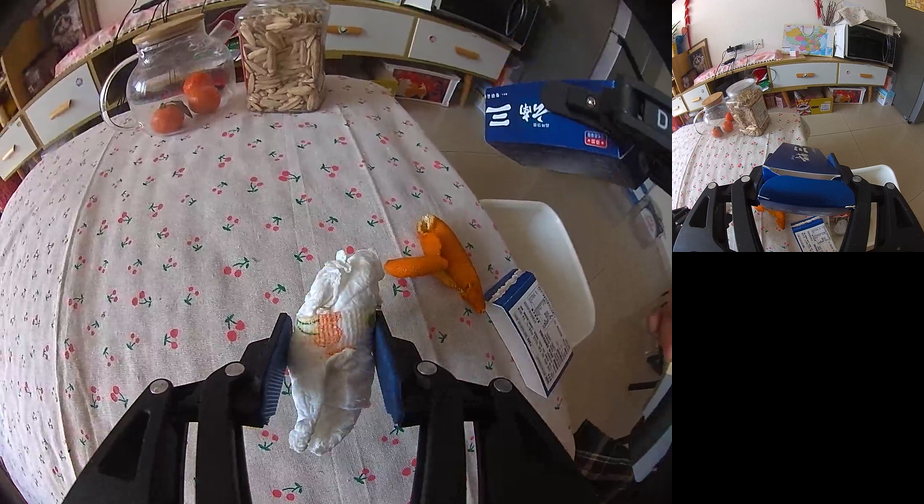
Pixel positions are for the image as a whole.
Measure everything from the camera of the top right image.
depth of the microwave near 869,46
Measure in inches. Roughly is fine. about 23 inches
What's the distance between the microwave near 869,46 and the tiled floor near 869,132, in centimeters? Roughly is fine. about 63 centimeters
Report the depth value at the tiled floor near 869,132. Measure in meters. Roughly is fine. about 0.73 meters
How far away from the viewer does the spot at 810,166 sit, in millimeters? about 92 millimeters
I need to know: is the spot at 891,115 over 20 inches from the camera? yes
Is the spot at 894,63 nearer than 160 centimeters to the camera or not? yes
